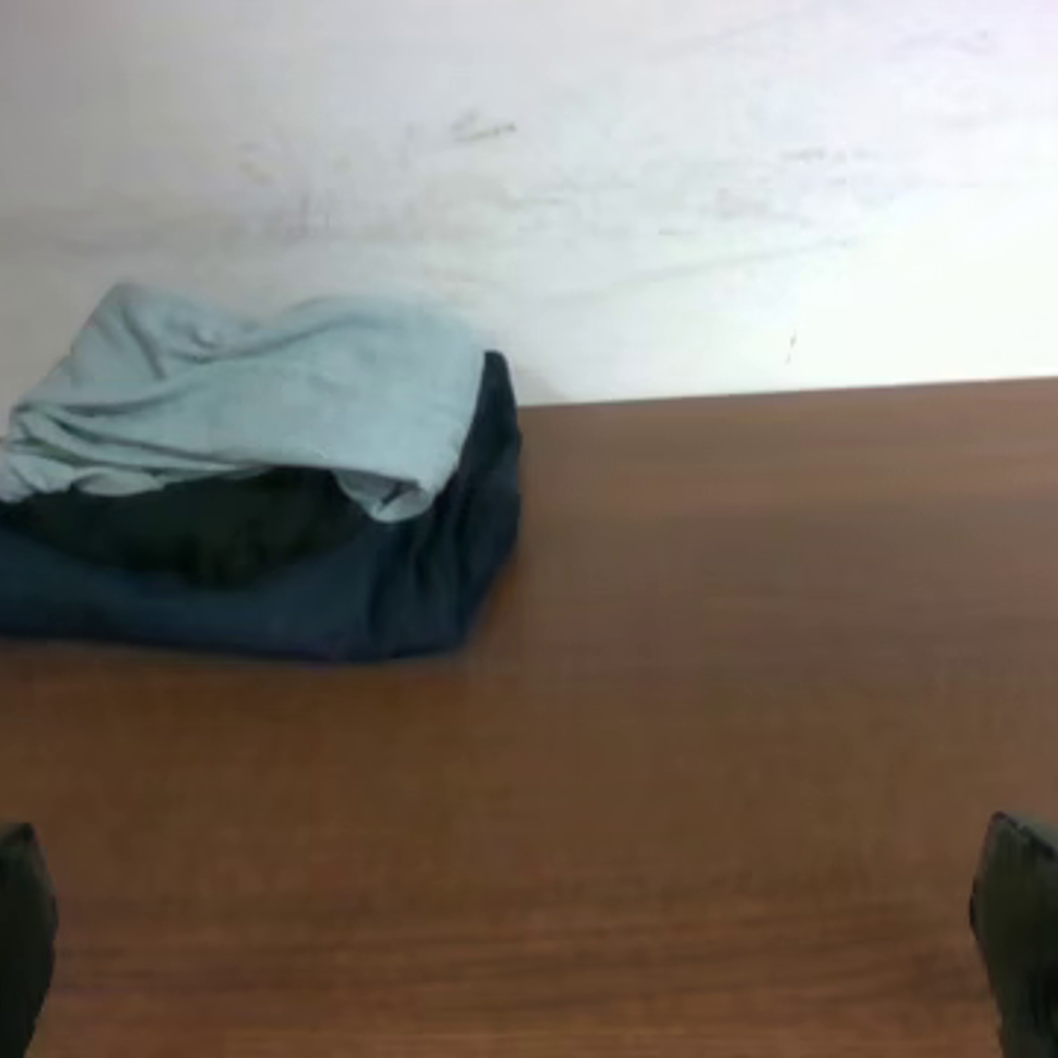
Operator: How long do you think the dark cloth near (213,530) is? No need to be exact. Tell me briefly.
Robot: Somewhere around 137 millimeters.
